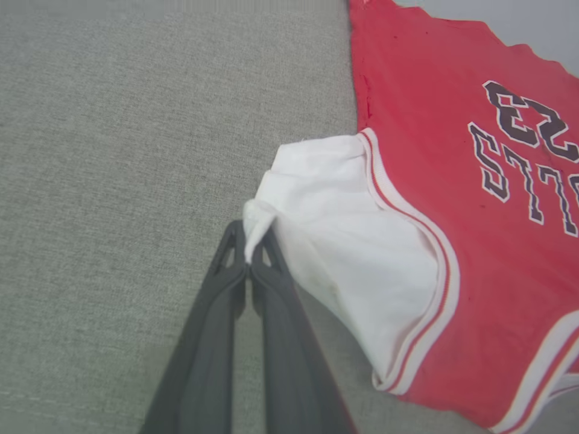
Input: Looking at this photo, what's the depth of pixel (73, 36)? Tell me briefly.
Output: Its depth is about 18.5 cm.
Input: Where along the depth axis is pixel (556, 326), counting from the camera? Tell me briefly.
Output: The depth is 19.5 cm.
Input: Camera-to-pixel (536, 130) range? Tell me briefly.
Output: I'd say 28.7 cm.
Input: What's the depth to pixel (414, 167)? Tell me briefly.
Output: About 21.5 cm from the camera.
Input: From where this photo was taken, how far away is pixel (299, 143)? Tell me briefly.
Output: Roughly 19.1 cm from the viewpoint.
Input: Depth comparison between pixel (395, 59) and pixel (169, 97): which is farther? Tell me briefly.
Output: Looks like pixel (395, 59).
